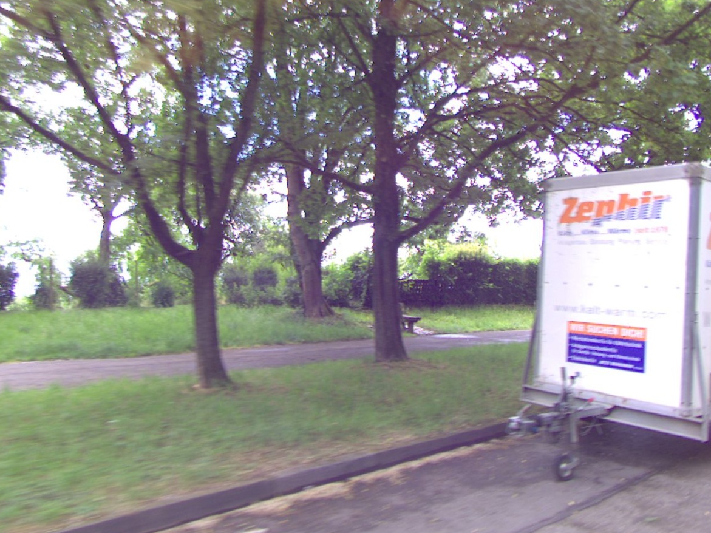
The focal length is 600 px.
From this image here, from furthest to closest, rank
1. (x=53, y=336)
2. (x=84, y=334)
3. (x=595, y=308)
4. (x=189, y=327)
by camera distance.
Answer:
(x=189, y=327)
(x=84, y=334)
(x=53, y=336)
(x=595, y=308)

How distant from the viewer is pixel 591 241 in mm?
5494

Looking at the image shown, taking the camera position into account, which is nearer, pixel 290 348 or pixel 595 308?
pixel 595 308

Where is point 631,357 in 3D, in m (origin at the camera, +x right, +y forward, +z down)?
(2.29, 5.16, 0.73)

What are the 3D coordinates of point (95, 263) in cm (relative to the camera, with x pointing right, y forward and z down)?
(-867, 1962, -10)

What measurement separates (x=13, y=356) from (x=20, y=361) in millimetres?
455

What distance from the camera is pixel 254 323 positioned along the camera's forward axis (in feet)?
52.6

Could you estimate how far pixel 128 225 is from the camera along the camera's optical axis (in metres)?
23.3

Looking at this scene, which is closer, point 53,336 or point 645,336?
point 645,336

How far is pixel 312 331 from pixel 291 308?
362 cm

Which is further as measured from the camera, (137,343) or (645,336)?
(137,343)

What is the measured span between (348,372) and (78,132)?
17.6ft

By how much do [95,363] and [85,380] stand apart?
2163mm

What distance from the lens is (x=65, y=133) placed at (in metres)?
8.86

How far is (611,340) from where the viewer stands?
5304 millimetres

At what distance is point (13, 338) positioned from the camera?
12.2 metres

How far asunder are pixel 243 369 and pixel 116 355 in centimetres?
450

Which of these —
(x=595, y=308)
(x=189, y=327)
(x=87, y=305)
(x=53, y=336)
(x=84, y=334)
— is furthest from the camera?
(x=87, y=305)

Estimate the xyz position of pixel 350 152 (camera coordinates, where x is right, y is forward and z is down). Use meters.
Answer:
(-0.12, 11.25, -2.04)

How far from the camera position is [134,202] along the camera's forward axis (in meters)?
6.14

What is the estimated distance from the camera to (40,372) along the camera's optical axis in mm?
9245

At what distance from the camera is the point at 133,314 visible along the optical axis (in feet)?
56.0

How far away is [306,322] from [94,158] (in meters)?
8.70
